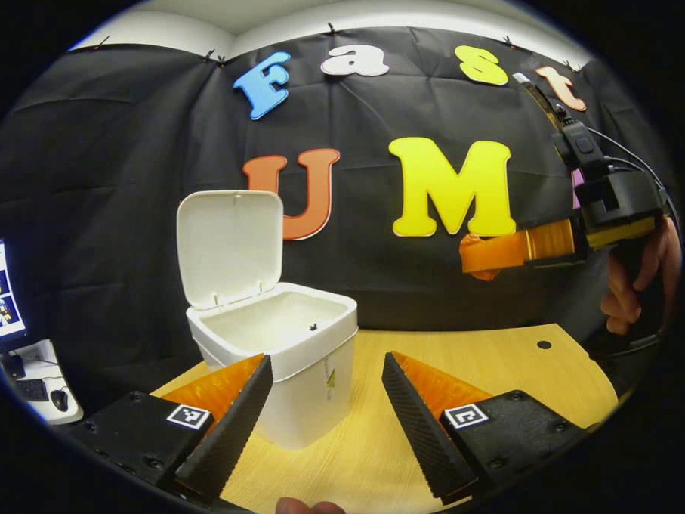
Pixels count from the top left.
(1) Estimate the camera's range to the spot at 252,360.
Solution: 5.0 inches
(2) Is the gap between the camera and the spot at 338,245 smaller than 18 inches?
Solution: No
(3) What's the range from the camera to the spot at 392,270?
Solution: 23.8 inches
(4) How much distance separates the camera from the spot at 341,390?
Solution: 12.4 inches
